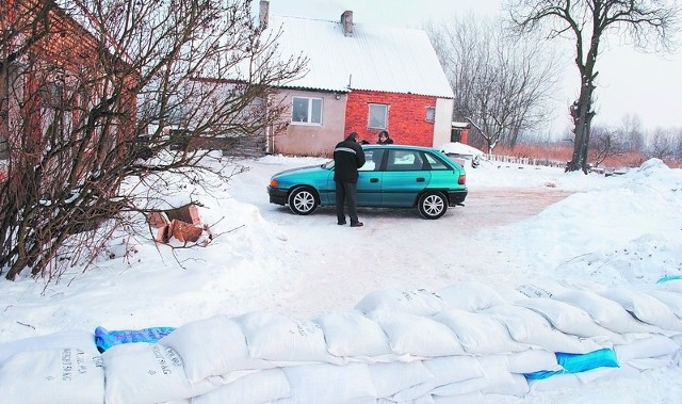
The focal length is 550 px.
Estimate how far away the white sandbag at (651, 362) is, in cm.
407.8
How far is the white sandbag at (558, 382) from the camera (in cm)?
373.8
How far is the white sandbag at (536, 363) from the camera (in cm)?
364.6
